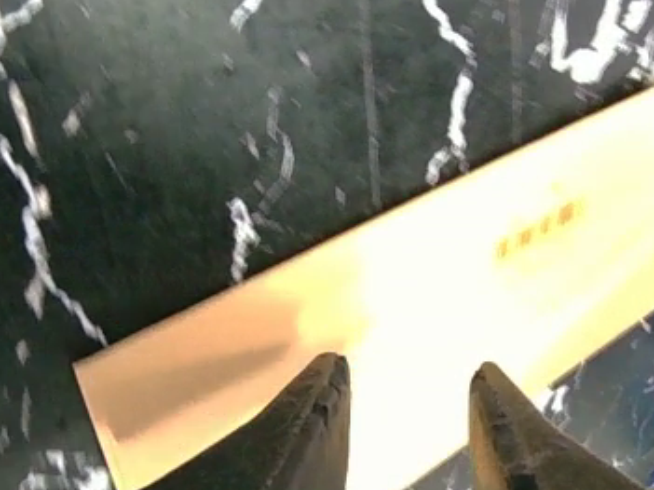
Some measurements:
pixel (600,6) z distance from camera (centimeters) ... 17
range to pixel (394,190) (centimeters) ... 16
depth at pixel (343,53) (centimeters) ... 13
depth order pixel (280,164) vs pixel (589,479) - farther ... pixel (280,164)
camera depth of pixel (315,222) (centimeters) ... 15
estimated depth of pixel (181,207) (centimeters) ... 13
